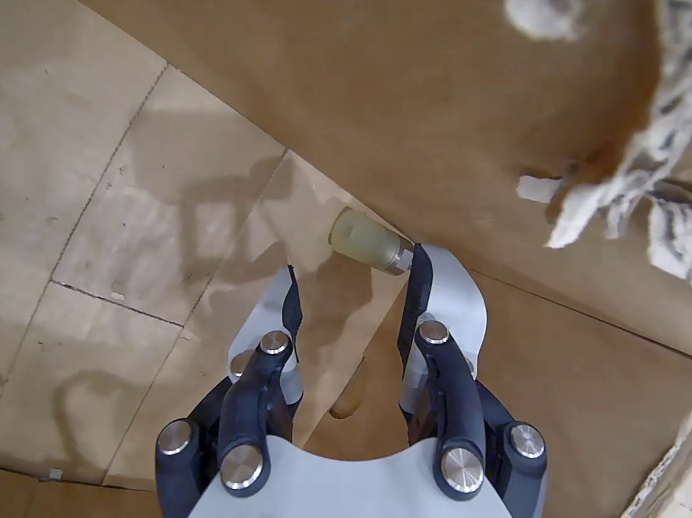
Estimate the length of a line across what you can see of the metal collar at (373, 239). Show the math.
Actual size ≈ 2.4 cm
Endpoints: (363, 263), (380, 223)
Apparent size = √((380 - 363)² + (263 - 223)²) = 43 px
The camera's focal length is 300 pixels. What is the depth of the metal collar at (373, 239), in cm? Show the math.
Distance from the camera = focal length · actual size / apparent size = 300 · 2.4 / 43 = 16.7 cm
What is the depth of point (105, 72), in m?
0.118
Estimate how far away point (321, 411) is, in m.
0.214
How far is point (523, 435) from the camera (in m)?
0.069
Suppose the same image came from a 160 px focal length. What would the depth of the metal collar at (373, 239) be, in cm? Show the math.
Distance from the camera = focal length · actual size / apparent size = 160 · 2.4 / 43 = 8.9 cm
